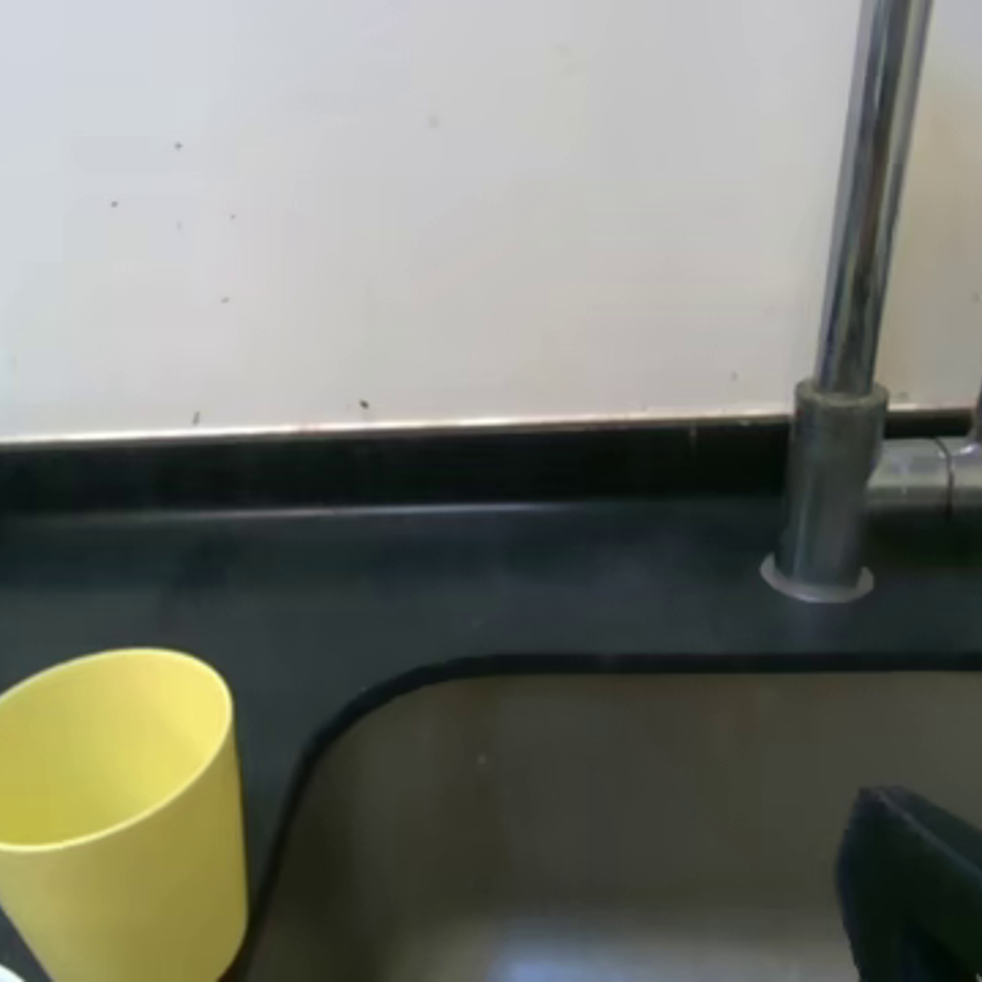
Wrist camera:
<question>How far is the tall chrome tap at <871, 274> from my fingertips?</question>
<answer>327 mm</answer>
